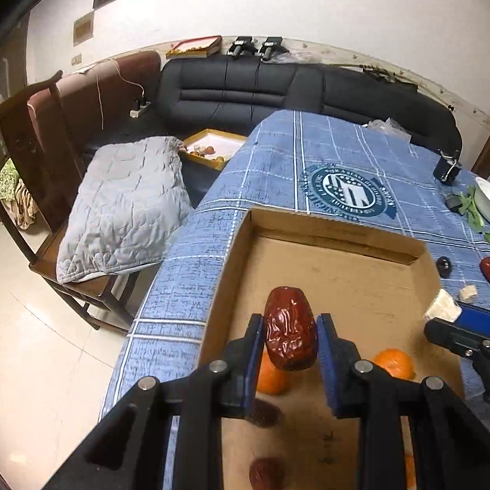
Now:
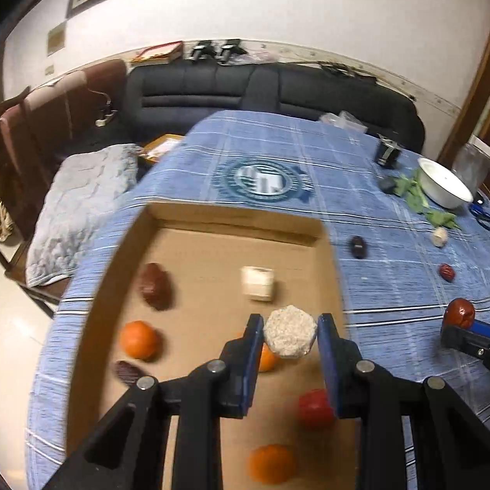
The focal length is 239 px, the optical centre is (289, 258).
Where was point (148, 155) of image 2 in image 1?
[188, 150]
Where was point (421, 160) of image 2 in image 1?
[477, 179]
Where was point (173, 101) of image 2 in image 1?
[213, 96]
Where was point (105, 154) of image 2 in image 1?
[144, 146]
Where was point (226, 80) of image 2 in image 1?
[268, 78]
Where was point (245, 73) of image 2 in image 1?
[287, 73]
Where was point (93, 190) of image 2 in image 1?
[136, 182]
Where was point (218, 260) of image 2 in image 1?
[331, 278]
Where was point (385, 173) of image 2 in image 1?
[446, 190]
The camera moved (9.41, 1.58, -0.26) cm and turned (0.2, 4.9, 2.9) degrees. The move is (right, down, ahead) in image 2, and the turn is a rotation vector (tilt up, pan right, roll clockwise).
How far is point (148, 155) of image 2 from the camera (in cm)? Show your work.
Match in image 1: (188, 150)
Lens distortion: too large to triangulate
Depth by eye ≈ 87.2 cm
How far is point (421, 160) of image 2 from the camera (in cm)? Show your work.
Match in image 1: (477, 179)
Lens distortion: too large to triangulate
Depth by eye ≈ 43.9 cm
